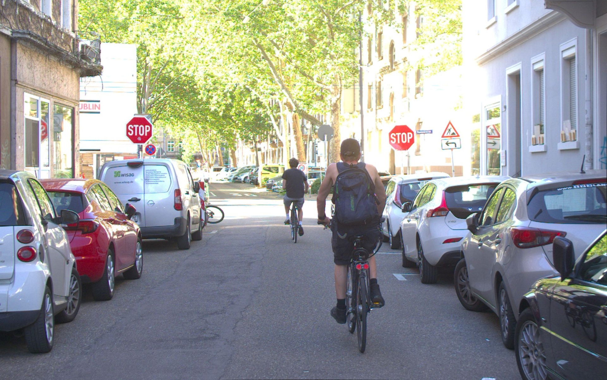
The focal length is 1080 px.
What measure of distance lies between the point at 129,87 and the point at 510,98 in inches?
1516

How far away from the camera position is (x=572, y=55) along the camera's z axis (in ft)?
71.8

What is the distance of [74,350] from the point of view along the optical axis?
362 inches

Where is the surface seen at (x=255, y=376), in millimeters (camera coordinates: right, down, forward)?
(-334, 1370, 7844)

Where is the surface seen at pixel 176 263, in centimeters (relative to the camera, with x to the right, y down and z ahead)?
(-206, 126, 1788)

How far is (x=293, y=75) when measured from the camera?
75520 millimetres

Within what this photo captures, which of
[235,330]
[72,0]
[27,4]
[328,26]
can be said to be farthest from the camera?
[328,26]

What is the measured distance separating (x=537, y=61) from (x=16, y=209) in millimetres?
18242

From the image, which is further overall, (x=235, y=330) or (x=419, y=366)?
(x=235, y=330)

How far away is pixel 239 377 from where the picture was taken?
7.80 meters

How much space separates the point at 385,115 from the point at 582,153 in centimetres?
5133

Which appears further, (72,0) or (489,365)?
(72,0)

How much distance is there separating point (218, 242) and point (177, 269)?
6214 millimetres

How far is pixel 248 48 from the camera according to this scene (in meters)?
57.3

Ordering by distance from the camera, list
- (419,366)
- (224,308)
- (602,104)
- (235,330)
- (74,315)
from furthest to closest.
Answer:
1. (602,104)
2. (224,308)
3. (74,315)
4. (235,330)
5. (419,366)

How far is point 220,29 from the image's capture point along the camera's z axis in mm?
58238

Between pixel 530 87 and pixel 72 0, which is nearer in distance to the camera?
pixel 530 87

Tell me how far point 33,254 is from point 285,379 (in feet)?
8.20

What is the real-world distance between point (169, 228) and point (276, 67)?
53525 mm

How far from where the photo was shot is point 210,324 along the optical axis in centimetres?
1047

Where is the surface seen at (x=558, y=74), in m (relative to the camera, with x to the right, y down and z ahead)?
(5.49, -2.36, 23.13)

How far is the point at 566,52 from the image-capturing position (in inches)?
885

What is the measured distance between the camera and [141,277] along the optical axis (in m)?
15.4
